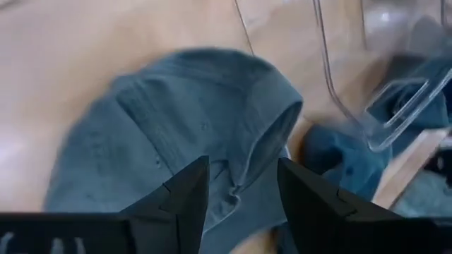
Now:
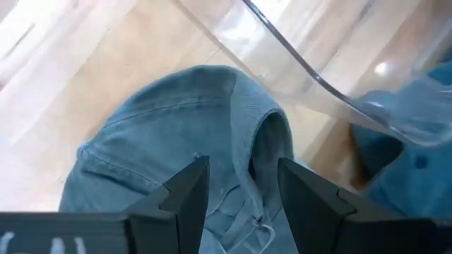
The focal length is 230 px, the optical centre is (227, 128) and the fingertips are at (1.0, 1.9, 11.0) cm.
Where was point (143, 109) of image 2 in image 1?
[183, 65]
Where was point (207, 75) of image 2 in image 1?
[242, 60]
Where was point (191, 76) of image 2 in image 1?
[229, 56]
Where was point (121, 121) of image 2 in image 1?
[164, 67]
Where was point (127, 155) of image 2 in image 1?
[155, 99]
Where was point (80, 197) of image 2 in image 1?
[102, 121]
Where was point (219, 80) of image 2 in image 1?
[249, 67]
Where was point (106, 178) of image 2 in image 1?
[128, 114]
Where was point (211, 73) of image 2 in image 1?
[247, 61]
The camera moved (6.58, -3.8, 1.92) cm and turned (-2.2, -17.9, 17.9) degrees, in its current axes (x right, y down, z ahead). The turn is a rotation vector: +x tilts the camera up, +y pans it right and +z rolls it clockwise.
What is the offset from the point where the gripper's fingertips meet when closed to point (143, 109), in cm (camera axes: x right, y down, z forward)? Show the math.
In image 1: (183, 65)
Lens distortion: small
Without the rotation = (183, 65) rotated by (2.2, 17.9, -17.9) degrees = (236, 62)
Parallax in x = 236 - 143 = 93 px
Pixels from centre = 236 - 227 = 9 px
Depth = (focal length * move right - pixels from centre * move ahead) / parallax = (230 * 6.58 - 9 * 1.92) / 93 = (1513.4 - 17.28) / 93 = 1496.12 / 93 = 16.1 cm
Right of the camera = (x - centre x) * depth / focal length = (143 - 227) * 16.1 / 230 = -5.9 cm
Down from the camera = (y - centre y) * depth / focal length = (109 - 128) * 16.1 / 230 = -1.3 cm
Offset = (right, down, depth) - fingertips = (-5.9, -1.3, 16.1) - (1.0, 1.9, 11.0) = (-6.9, -3.2, 5.1) cm
Is that point where the fingertips would close? no
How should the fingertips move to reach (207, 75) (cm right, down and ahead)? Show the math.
In image 1: (242, 60)
Lens distortion: small
Without the rotation = (242, 60) rotated by (2.2, 17.9, -17.9) degrees = (292, 33)
Parallax in x = 292 - 207 = 85 px
Pixels from centre = 292 - 227 = 65 px
Depth = (focal length * move right - pixels from centre * move ahead) / parallax = (230 * 6.58 - 65 * 1.92) / 85 = (1513.4 - 124.8) / 85 = 1388.6 / 85 = 16.3 cm
Right of the camera = (x - centre x) * depth / focal length = (207 - 227) * 16.3 / 230 = -1.4 cm
Down from the camera = (y - centre y) * depth / focal length = (75 - 128) * 16.3 / 230 = -3.8 cm
Offset = (right, down, depth) - fingertips = (-1.4, -3.8, 16.3) - (1.0, 1.9, 11.0) = (-2.4, -5.7, 5.3) cm
Is that point where the fingertips would close? no
